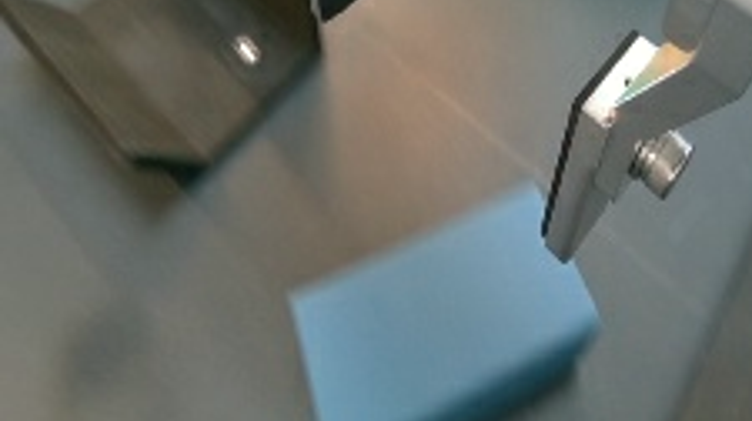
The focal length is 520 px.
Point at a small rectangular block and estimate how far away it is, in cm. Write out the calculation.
Location: (422, 342)
Edges: (317, 397), (580, 274)
Apparent span = √((580 − 317)² + (397 − 274)²) = 290 px
Real span ≈ 9.8 cm
Distance = focal length × real span / apparent span = 520 × 9.8 / 290 = 17.6 cm
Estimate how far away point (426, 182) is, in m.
0.246
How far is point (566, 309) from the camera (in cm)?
18.4
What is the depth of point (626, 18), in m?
0.297
